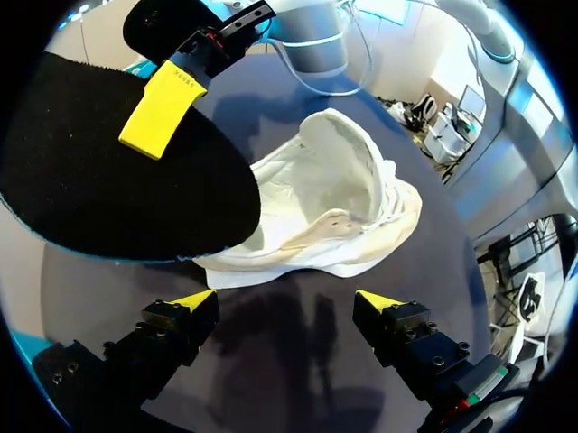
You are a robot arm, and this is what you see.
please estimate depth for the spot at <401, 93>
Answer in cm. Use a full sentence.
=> In this image, the depth of the spot at <401, 93> is roughly 186.3 centimeters.
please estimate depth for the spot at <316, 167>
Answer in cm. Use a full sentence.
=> In this image, the depth of the spot at <316, 167> is roughly 15.5 centimeters.
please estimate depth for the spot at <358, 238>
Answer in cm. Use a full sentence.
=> In this image, the depth of the spot at <358, 238> is roughly 17.5 centimeters.
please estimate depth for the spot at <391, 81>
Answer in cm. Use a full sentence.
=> In this image, the depth of the spot at <391, 81> is roughly 168.3 centimeters.
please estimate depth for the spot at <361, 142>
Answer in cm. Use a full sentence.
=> In this image, the depth of the spot at <361, 142> is roughly 9.2 centimeters.
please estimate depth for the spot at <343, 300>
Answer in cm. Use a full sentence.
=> In this image, the depth of the spot at <343, 300> is roughly 19.9 centimeters.
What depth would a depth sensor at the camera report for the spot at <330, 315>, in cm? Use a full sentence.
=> In this image, the depth of the spot at <330, 315> is roughly 19.0 centimeters.
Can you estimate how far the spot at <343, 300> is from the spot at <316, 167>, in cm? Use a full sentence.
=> The real-world distance between the spot at <316, 167> and the spot at <343, 300> is approximately 14.9 centimeters.
